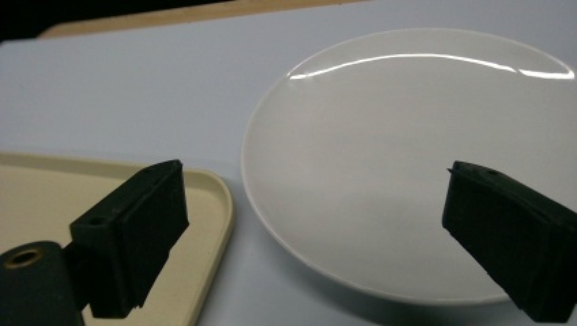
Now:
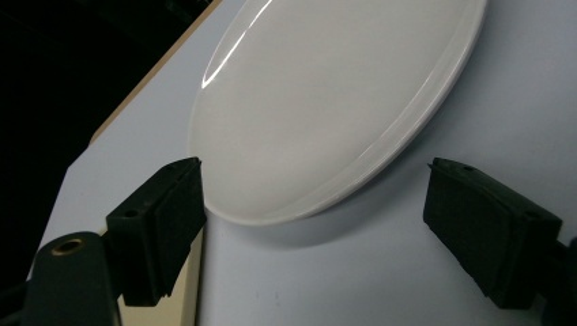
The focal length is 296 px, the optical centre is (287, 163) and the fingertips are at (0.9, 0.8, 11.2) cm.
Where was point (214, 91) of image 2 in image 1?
[298, 89]
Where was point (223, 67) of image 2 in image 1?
[324, 74]
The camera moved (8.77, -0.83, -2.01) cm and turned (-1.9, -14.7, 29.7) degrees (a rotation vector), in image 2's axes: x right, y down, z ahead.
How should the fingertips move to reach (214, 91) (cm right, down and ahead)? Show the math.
In image 1: (298, 89)
Lens distortion: small
Corrected for the turn = (298, 89) rotated by (1.9, 14.7, -29.7) degrees = (330, 62)
Disparity in x = 330 − 214 = 116 px
Pixels from centre = 330 − 287 = 43 px
Depth = (focal length × move right − pixels from centre × move ahead) ÷ disparity = (296 × 8.77 − 43 × (-2.01)) ÷ 116 = (2595.92 − (-86.43)) ÷ 116 = 2682.35 ÷ 116 = 23.1 cm
Right of the camera = (x − centre x) × depth ÷ focal length = (214 − 287) × 23.1 ÷ 296 = -5.7 cm
Down from the camera = (y − centre y) × depth ÷ focal length = (91 − 163) × 23.1 ÷ 296 = -5.6 cm
Offset = (right, down, depth) − fingertips = (-5.7, -5.6, 23.1) − (0.9, 0.8, 11.2) = (-6.6, -6.4, 11.9) cm
Between the fingers? no
